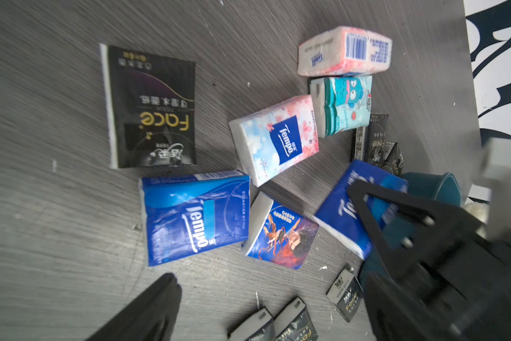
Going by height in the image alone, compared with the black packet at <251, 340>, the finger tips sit higher.
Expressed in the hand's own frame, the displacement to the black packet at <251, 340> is 0.6 inches to the left, 5.5 inches down and 1.7 inches forward.
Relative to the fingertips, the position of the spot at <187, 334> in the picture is lower.
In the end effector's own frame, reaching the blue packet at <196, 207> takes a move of 1.9 inches to the left, 0.2 inches up and 1.9 inches forward.
